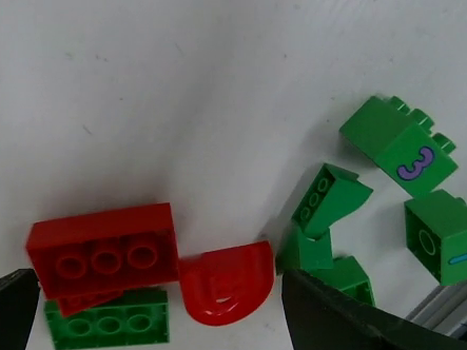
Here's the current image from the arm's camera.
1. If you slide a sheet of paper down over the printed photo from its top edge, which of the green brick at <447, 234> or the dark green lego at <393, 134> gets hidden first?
the dark green lego
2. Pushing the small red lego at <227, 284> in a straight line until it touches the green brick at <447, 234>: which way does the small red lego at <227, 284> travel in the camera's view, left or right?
right
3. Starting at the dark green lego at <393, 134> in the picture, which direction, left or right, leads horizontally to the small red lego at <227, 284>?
left
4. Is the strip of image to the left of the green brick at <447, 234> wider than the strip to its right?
yes
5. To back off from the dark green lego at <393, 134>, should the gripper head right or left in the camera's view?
left
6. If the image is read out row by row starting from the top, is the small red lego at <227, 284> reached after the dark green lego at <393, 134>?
yes
